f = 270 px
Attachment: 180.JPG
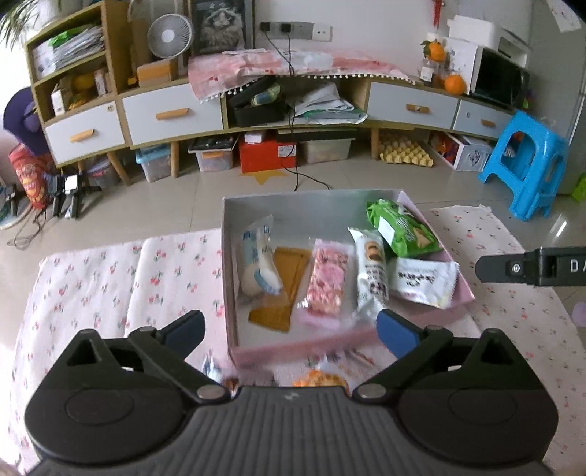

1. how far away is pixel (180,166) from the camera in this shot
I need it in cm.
Roughly 91.9 cm.
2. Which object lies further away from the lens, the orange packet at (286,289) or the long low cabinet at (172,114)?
The long low cabinet.
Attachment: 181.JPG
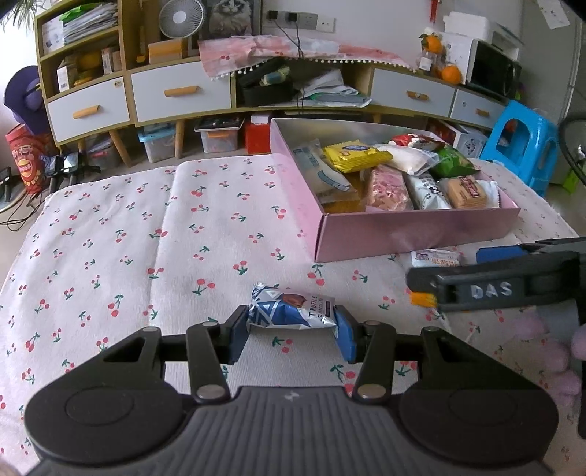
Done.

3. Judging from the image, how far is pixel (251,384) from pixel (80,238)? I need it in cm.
Roughly 18.9 cm.
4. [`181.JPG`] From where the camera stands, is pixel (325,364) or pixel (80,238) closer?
Pixel (325,364).
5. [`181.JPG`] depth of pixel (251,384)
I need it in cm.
Roughly 12.0 cm.
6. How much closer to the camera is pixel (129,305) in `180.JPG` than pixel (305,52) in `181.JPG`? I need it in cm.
45.9 cm.
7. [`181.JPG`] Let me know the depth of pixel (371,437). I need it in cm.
Roughly 4.3 cm.
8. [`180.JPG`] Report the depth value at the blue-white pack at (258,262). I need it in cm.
Roughly 24.3 cm.
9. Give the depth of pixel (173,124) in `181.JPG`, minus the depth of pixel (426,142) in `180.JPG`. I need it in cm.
-35.3 cm.
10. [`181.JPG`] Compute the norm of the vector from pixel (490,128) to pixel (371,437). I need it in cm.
Roughly 148.5 cm.
